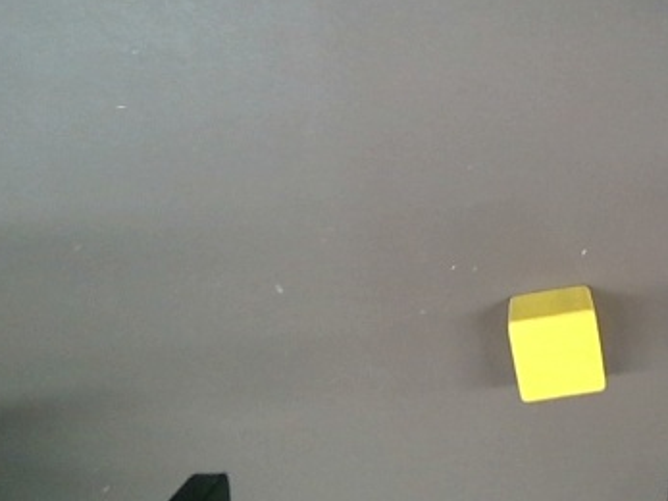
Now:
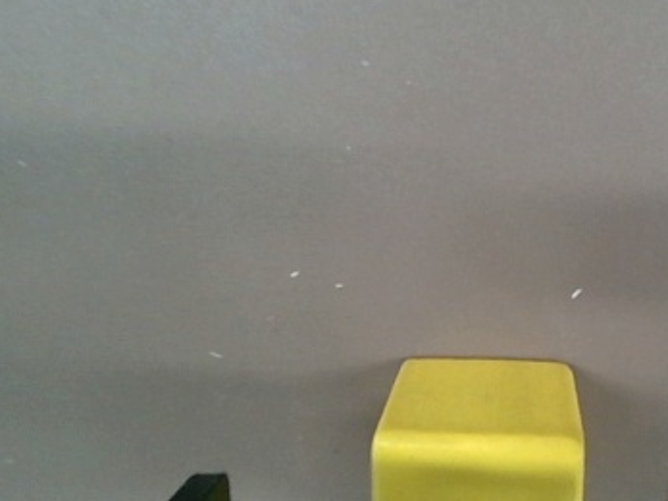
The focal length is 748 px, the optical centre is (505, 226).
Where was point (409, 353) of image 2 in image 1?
[513, 293]
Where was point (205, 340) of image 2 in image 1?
[417, 306]
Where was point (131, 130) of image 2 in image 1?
[370, 216]
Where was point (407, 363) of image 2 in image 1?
[512, 299]
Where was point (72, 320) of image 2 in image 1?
[355, 309]
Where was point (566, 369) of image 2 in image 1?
[586, 287]
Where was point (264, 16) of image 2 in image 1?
[422, 156]
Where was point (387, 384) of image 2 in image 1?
[505, 311]
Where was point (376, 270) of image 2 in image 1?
[490, 259]
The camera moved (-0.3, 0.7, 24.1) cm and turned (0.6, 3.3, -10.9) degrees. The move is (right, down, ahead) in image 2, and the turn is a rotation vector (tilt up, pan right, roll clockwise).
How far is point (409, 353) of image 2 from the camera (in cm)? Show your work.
Same point in image 1: (513, 293)
Lens distortion: small
With the camera's turn undone = (513, 293) rotated by (-0.6, -3.3, 10.9) degrees = (457, 297)
Disparity in y = 297 - 353 = -56 px
Pixels from centre = 297 - 226 = 71 px
Depth = (focal length · move down - pixels from centre · move ahead) / disparity = (748 · 0.7 - 71 · 24.1) / (-56) = (523.6 - 1711.1) / (-56) = -1187.5 / (-56) = 21.2 cm
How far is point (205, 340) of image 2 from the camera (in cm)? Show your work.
Same point in image 1: (417, 306)
Lens distortion: small
With the camera's turn undone = (417, 306) rotated by (-0.6, -3.3, 10.9) degrees = (359, 292)
Disparity in x = 359 - 205 = 154 px
Pixels from centre = 359 - 505 = -146 px
Depth = (focal length · move right - pixels from centre · move ahead) / disparity = (748 · (-0.3) - (-146) · 24.1) / 154 = (-224.4 - (-3518.6)) / 154 = 3294.2 / 154 = 21.4 cm
